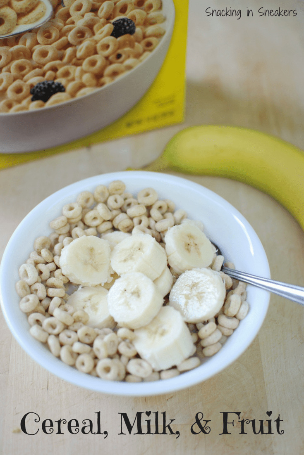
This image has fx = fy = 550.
To pick up the banana slice @ 164,340, how wide is it across? I need it in centimetres. Leave out the unit.
=> 2.9
depth of the banana slice @ 164,340
I need it in centimetres. Leave out the unit.
=> 26.9
